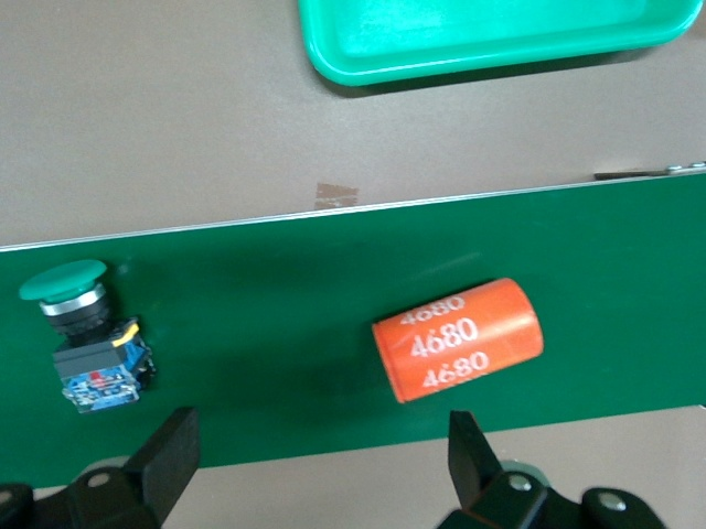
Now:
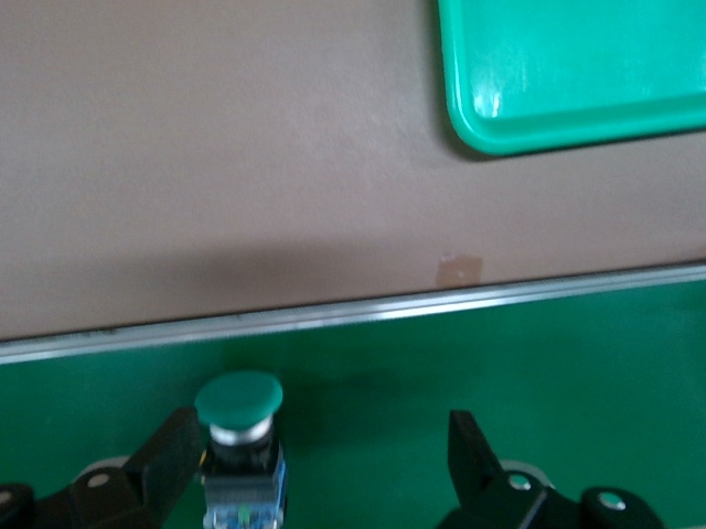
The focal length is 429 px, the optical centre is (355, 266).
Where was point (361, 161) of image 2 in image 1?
[238, 97]
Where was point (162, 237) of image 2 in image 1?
[62, 168]
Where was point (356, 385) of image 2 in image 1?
[210, 286]
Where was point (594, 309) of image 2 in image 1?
[423, 218]
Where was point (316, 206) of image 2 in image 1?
[199, 140]
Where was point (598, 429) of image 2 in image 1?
hidden
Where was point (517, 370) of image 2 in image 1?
[356, 275]
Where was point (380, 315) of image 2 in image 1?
[227, 223]
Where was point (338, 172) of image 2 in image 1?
[217, 108]
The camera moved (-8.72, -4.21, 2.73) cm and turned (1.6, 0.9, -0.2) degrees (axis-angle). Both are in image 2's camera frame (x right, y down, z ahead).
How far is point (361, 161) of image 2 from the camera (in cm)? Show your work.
Same point in image 1: (238, 97)
Lens distortion: small
With the camera's turn undone = (238, 97) rotated by (-1.6, -0.9, 0.2) degrees = (233, 110)
Parallax in x = 233 - 361 = -128 px
Pixels from centre = 233 - 355 = -122 px
Depth = (focal length * move right - pixels from centre * move ahead) / parallax = (429 * (-8.72) - (-122) * 2.73) / (-128) = (-3740.88 - (-333.06)) / (-128) = -3407.82 / (-128) = 26.6 cm
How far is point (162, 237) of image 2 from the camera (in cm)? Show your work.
Same point in image 1: (62, 168)
Lens distortion: small
With the camera's turn undone = (62, 168) rotated by (-1.6, -0.9, 0.2) degrees = (54, 178)
Parallax in x = 54 - 162 = -108 px
Pixels from centre = 54 - 355 = -301 px
Depth = (focal length * move right - pixels from centre * move ahead) / parallax = (429 * (-8.72) - (-301) * 2.73) / (-108) = (-3740.88 - (-821.73)) / (-108) = -2919.15 / (-108) = 27.0 cm
